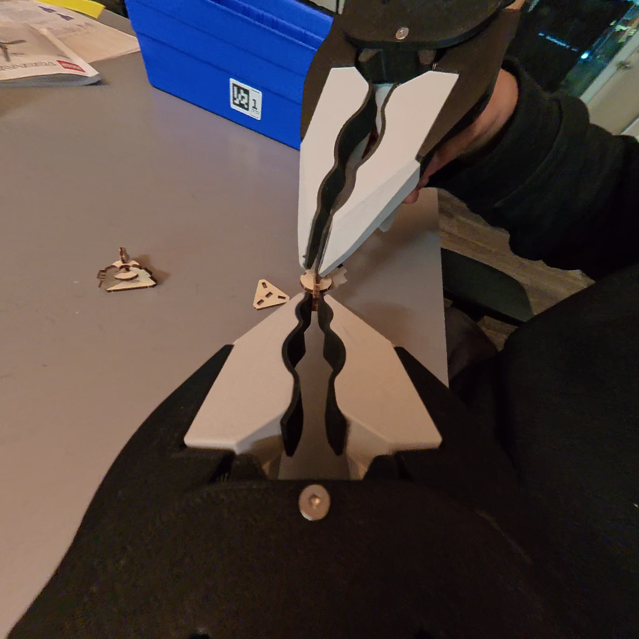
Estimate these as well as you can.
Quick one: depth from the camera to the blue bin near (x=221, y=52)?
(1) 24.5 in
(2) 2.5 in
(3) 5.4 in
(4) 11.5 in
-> (4)
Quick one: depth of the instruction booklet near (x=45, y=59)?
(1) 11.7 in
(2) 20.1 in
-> (1)
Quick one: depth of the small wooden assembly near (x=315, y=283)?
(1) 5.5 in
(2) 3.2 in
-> (1)
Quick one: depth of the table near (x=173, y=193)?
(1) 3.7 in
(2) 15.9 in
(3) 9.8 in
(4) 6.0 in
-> (3)
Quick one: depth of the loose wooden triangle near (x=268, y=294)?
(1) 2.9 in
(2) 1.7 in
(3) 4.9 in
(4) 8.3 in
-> (4)
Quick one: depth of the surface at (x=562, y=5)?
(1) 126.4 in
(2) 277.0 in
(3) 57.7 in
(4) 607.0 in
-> (3)
